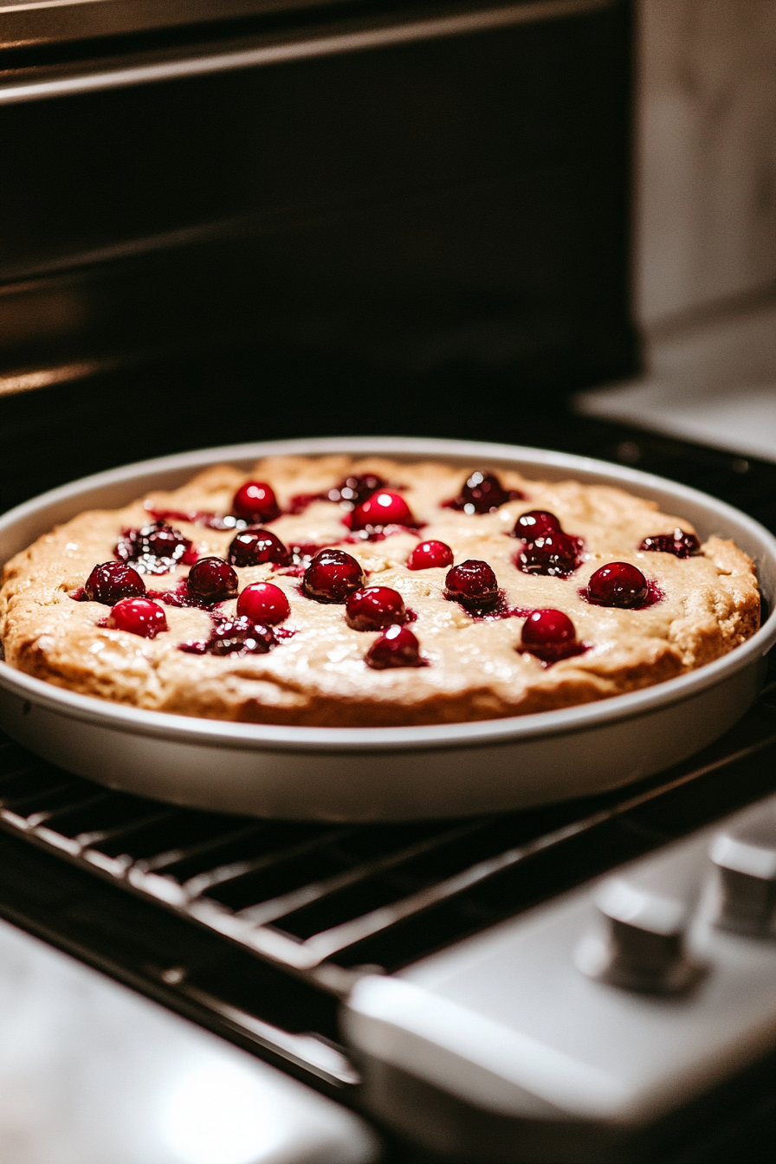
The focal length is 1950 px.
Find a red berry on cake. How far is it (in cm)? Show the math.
Position in the image: (483, 494)
Opposite edges: (444, 503), (518, 489)
Span in the image = √((518 − 444)² + (503 − 489)²) = 75 px
Actual span ≈ 2.6 cm
Depth = focal length × actual span ÷ span in the image = 1950 × 2.6 ÷ 75 = 67.6 cm
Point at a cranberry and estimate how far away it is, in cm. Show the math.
Position in the image: (153, 548)
Opposite edges: (115, 548), (190, 547)
Span in the image = √((190 − 115)² + (548 − 547)²) = 75 px
Actual span ≈ 2.4 cm
Depth = focal length × actual span ÷ span in the image = 1950 × 2.4 ÷ 75 = 62.4 cm
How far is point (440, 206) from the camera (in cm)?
77.8
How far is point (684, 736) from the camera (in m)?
0.526
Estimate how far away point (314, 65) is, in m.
0.707
